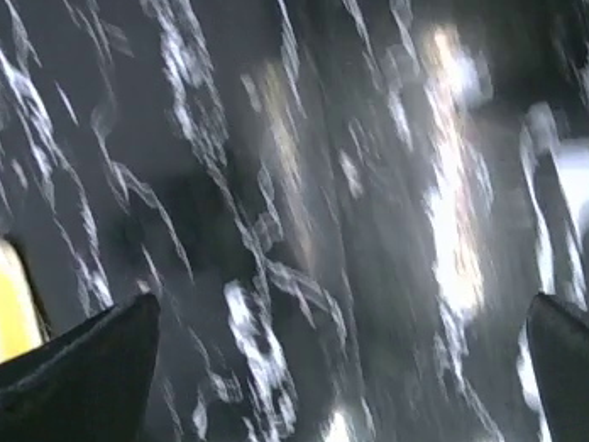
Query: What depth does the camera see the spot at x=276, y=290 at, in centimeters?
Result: 28.1 centimeters
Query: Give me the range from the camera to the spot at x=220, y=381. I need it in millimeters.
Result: 323 millimeters
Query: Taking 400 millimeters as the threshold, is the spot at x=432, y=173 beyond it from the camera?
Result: No
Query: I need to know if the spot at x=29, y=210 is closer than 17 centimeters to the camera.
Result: No
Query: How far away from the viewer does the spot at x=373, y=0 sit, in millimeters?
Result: 210 millimeters
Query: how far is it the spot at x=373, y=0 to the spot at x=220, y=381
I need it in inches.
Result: 7.7 inches
